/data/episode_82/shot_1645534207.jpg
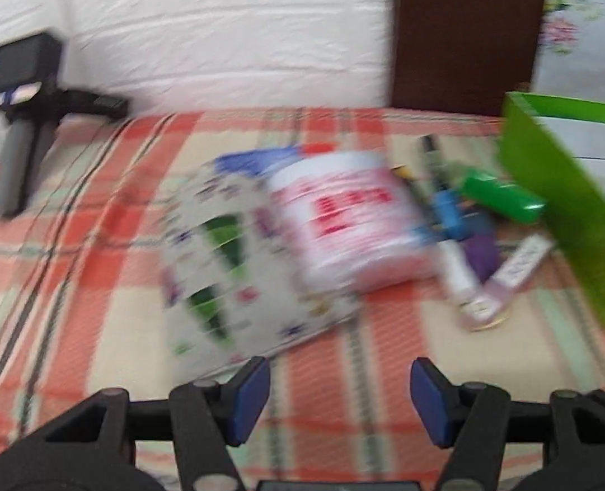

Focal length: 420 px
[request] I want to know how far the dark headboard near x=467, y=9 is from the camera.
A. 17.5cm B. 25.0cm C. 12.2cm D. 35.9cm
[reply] D.
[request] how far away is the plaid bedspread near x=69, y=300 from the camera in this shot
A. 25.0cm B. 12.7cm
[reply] A.
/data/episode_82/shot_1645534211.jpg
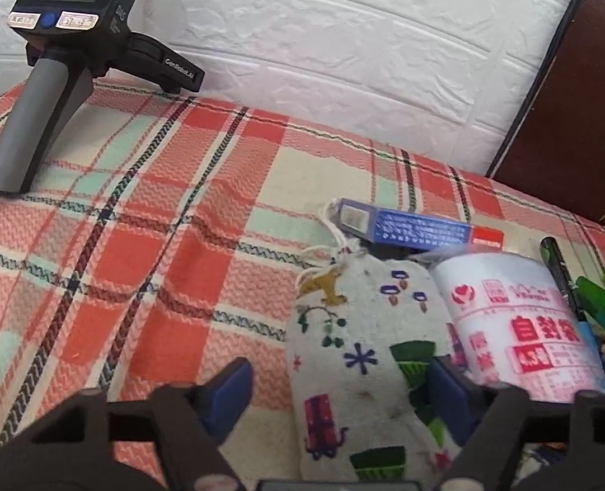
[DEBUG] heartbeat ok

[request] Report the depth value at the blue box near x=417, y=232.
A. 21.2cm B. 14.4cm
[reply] A.
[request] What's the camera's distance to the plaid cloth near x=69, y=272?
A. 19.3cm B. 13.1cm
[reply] A.
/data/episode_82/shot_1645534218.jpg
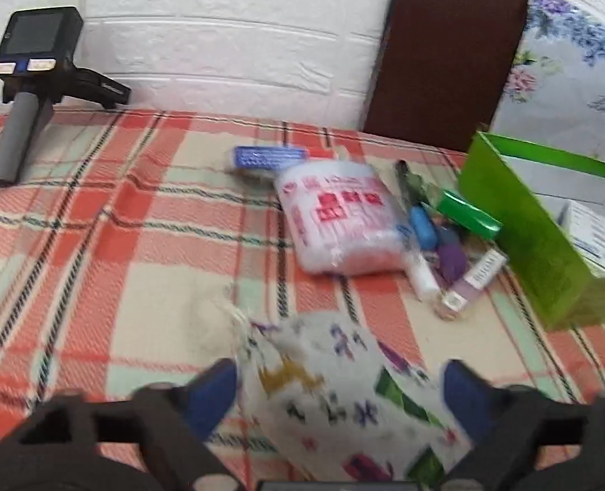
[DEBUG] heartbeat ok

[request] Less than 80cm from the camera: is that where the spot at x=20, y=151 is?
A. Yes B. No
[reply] A.
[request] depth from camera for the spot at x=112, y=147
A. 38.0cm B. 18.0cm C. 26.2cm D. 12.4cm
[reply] A.
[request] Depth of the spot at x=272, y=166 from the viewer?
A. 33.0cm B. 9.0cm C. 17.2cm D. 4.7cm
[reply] A.
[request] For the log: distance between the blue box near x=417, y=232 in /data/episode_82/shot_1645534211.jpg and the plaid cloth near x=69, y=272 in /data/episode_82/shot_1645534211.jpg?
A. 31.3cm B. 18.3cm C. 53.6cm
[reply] B.
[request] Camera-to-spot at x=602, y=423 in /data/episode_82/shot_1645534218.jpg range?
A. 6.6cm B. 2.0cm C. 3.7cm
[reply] A.
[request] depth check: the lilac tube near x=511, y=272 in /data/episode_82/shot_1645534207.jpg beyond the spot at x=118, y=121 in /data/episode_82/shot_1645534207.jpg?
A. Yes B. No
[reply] B.
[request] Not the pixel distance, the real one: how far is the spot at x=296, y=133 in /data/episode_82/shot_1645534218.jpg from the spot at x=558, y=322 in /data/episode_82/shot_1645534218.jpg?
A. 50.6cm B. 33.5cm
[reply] B.
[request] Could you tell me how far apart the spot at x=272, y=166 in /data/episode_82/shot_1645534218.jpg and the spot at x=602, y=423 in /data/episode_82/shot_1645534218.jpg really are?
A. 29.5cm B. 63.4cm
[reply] A.
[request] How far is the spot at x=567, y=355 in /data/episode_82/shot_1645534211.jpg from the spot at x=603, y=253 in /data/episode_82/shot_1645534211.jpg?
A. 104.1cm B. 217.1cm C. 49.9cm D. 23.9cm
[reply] D.
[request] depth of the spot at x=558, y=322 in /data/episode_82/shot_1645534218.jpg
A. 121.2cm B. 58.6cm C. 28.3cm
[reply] C.
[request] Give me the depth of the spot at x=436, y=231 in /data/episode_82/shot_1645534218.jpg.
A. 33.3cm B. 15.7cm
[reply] A.
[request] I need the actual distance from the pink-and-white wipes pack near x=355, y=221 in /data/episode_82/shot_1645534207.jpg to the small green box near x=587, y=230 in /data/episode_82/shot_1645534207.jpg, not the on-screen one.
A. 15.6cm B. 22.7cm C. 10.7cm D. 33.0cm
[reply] A.
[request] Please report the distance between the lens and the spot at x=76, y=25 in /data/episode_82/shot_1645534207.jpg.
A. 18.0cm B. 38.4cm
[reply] B.
